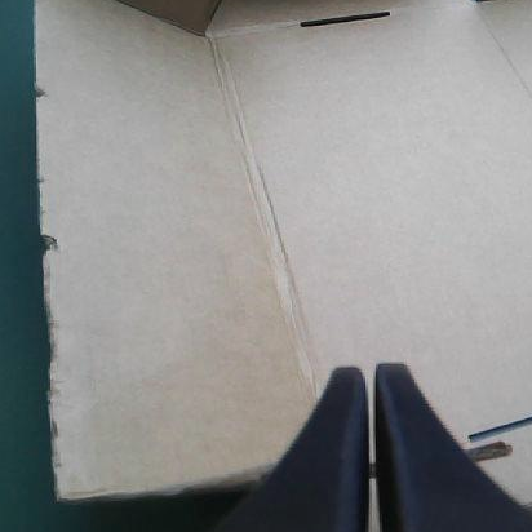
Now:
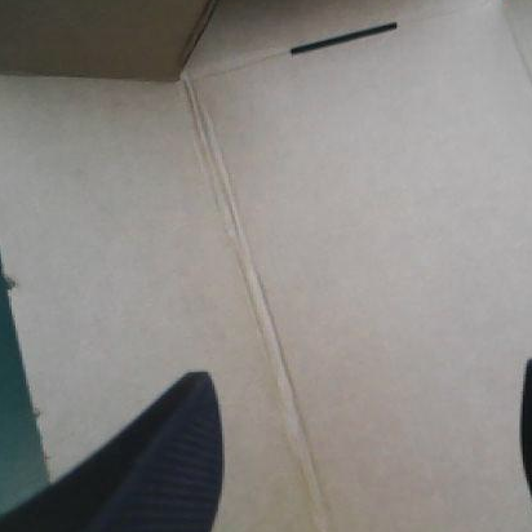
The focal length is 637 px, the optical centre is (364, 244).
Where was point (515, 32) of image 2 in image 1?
[488, 22]
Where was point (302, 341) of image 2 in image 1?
[298, 217]
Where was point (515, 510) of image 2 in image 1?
[513, 367]
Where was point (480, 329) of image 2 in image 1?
[469, 215]
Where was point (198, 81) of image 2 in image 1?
[220, 39]
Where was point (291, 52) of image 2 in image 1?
[300, 25]
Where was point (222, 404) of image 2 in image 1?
[216, 263]
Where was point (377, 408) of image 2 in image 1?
[370, 273]
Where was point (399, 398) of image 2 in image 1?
[392, 265]
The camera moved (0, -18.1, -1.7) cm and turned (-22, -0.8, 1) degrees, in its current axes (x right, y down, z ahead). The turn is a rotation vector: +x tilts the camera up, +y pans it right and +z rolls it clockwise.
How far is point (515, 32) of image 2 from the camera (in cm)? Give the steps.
Same point in image 1: (488, 22)
Lens distortion: small
Corrected for the turn = (488, 22) rotated by (22, 0.8, -1) degrees = (523, -319)
Shift in y = -319 - 32 = -351 px
Pixels from centre = -319 - 244 = -563 px
Depth = (focal length × move down - pixels from centre × move ahead) / shift = (637 × (-18.1) - (-563) × (-1.7)) / (-351) = (-11529.7 - 957.1) / (-351) = -12486.8 / (-351) = 35.6 cm
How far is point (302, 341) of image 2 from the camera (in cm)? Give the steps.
Same point in image 1: (298, 217)
Lens distortion: small
Corrected for the turn = (298, 217) rotated by (22, 0.8, -1) degrees = (298, -44)
Shift in y = -44 - 341 = -385 px
Pixels from centre = -44 - 244 = -288 px
Depth = (focal length × move down - pixels from centre × move ahead) / shift = (637 × (-18.1) - (-288) × (-1.7)) / (-385) = (-11529.7 - 489.6) / (-385) = -12019.3 / (-385) = 31.2 cm
